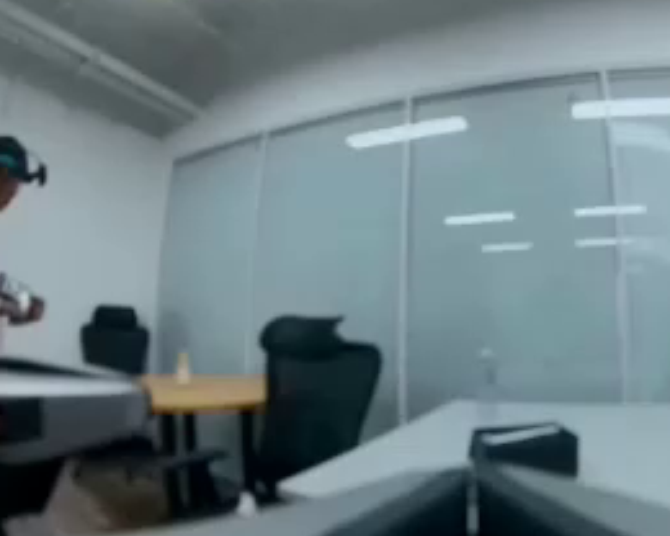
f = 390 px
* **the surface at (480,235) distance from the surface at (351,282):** 0.77 metres
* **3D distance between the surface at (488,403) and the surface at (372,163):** 1.55 metres
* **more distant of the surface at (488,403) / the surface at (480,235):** The surface at (480,235)
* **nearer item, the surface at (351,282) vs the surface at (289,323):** The surface at (289,323)
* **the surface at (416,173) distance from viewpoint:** 2.06 metres
